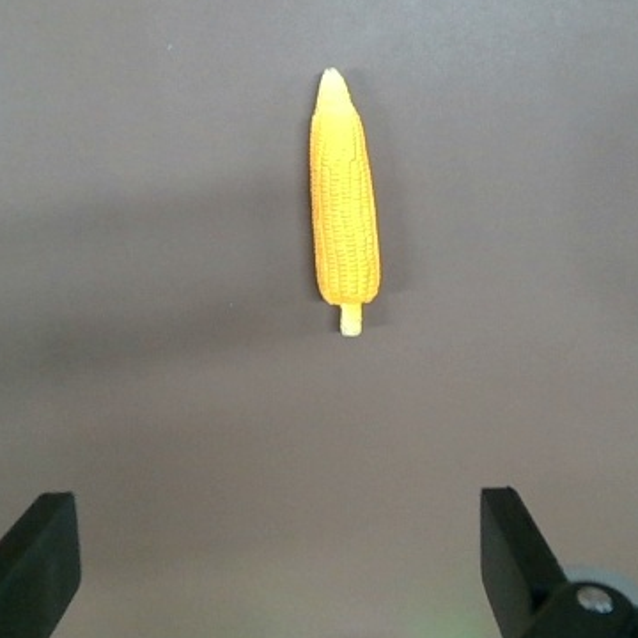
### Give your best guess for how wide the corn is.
5 centimetres

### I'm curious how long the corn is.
21 centimetres

